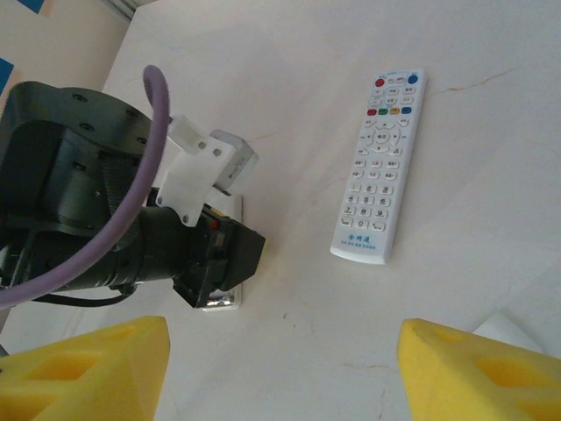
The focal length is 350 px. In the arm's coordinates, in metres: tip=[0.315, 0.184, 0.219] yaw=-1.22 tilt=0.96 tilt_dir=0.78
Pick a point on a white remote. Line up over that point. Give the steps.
White remote: pixel (363, 237)
Spot straight below the gripper: (422, 340)
Offset right in the image ≈ -0.032 m
Offset up in the image ≈ 0.080 m
Image right, in the arm's axes = (cos(yaw), sin(yaw)) = (cos(-1.22), sin(-1.22)) = (0.344, -0.939)
Image up, in the arm's axes = (-sin(yaw), cos(yaw)) = (0.939, 0.344)
Move = offset right × image right + offset up × image up = -0.032 × (0.344, -0.939) + 0.080 × (0.939, 0.344) = (0.064, 0.058) m
Target = tip + move = (0.315, 0.184) + (0.064, 0.058) = (0.379, 0.242) m
Distance to move = √(0.064² + 0.058²) = 0.086 m
Lined up before moving (within 0.02 m)? 0.086 ≥ 0.02, so no
